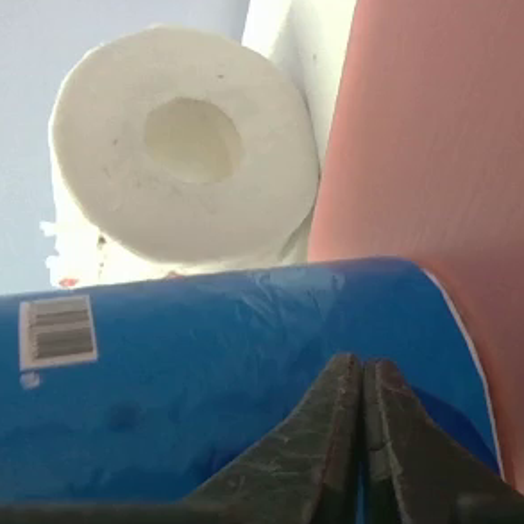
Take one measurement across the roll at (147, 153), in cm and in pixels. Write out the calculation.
True size ≈ 10.4 cm
Endpoints: (52, 163), (312, 136)
Apparent size = √((312 - 52)² + (163 - 136)²) = 261 px
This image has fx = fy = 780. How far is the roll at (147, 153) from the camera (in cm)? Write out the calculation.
Distance from the camera = focal length · true size / apparent size = 780 · 10.4 / 261 = 31.1 cm
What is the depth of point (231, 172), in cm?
33.1
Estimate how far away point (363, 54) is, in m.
0.23
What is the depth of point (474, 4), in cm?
16.9
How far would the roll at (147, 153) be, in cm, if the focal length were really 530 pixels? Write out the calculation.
Distance from the camera = focal length · true size / apparent size = 530 · 10.4 / 261 = 21.1 cm
